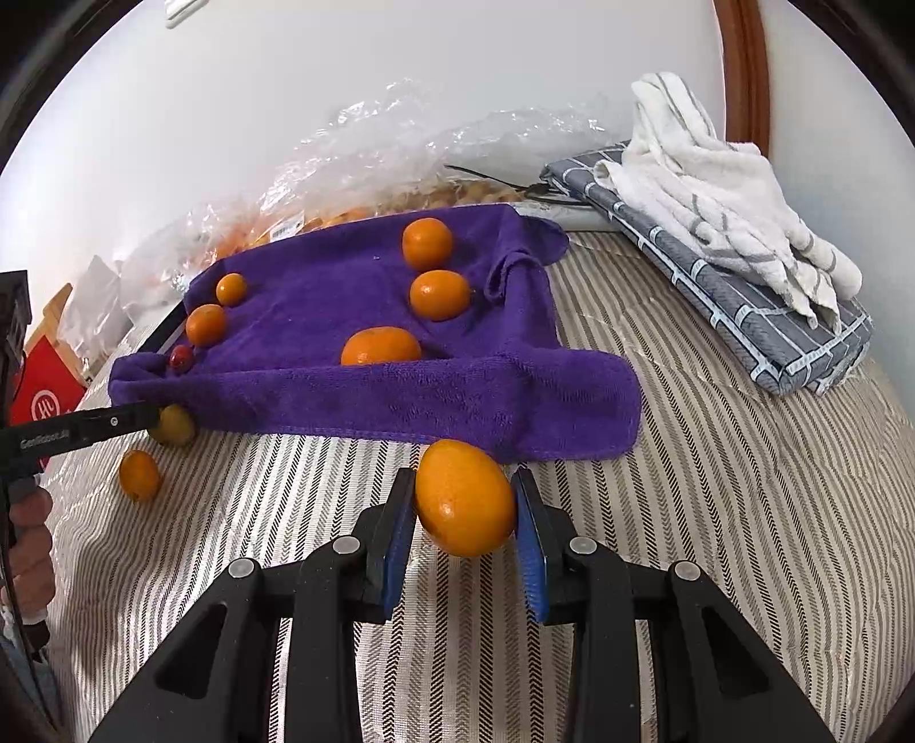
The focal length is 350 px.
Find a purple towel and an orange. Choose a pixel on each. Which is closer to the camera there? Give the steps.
Purple towel: at (355, 320), depth ≈ 22.8 cm
Orange: at (464, 507), depth ≈ 9.6 cm
Depths: 9.6 < 22.8
Closer: orange
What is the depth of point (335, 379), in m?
0.147
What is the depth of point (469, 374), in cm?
13.5
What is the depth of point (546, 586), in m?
0.068
